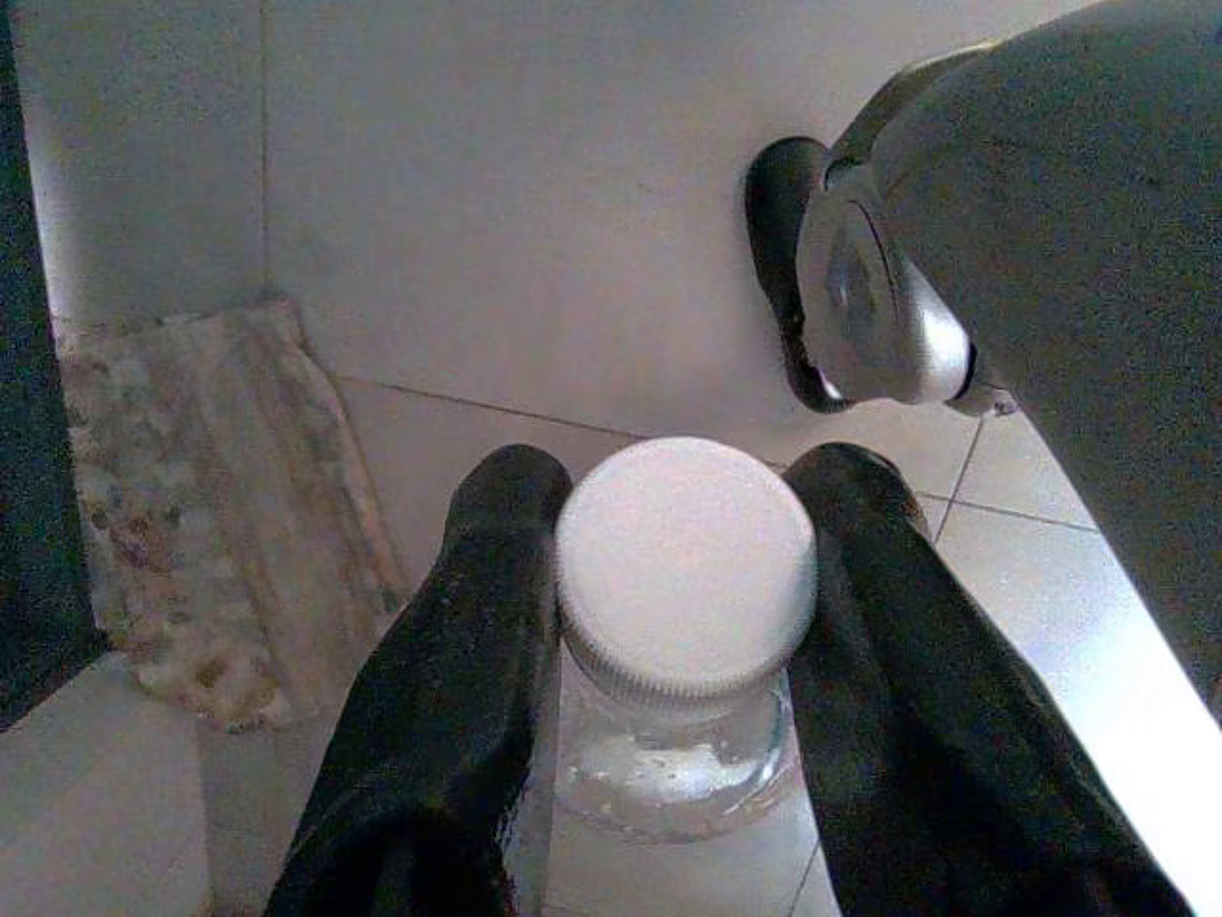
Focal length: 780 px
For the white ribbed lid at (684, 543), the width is 2.6 centimetres.
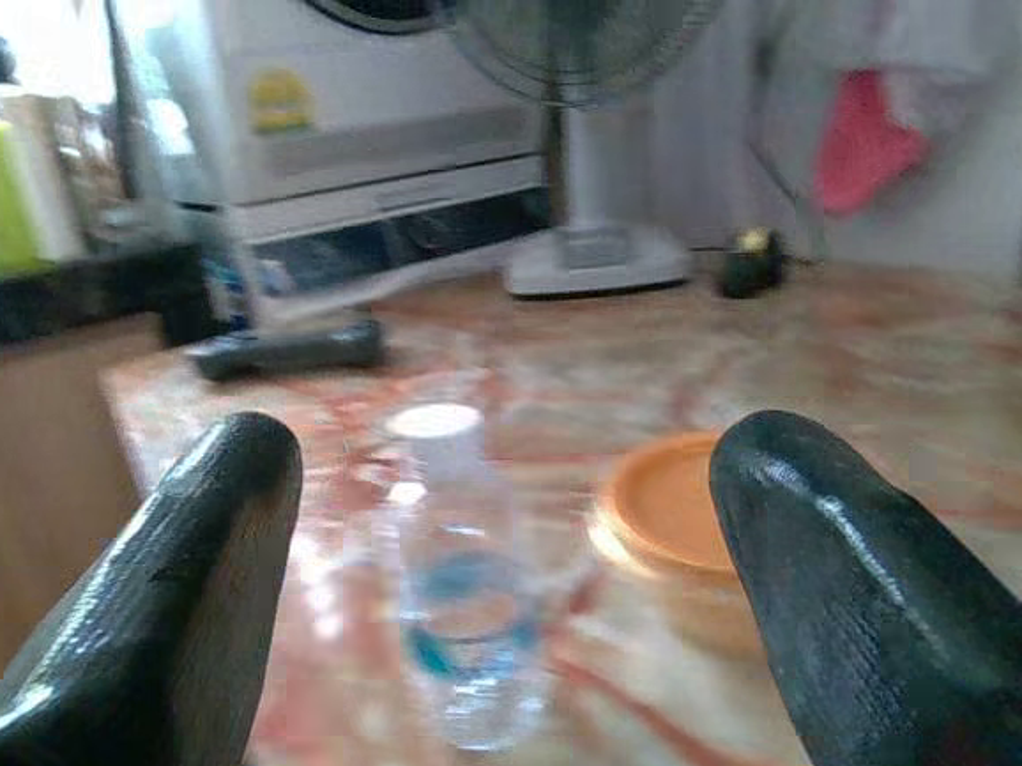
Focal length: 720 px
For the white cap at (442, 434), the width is 2.7 centimetres.
